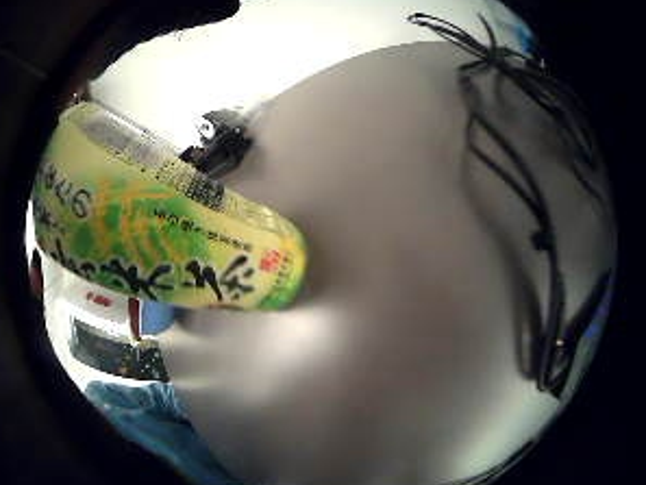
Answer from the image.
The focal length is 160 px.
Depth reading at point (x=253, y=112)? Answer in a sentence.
Point (x=253, y=112) sits 30.3 centimetres from the camera.
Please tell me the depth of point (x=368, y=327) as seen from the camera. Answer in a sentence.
Relative to the camera, point (x=368, y=327) sits at a depth of 7.1 centimetres.
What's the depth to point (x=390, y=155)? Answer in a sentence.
The estimated depth of point (x=390, y=155) from the camera is 9.3 centimetres.
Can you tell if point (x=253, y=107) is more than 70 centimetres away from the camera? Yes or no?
no
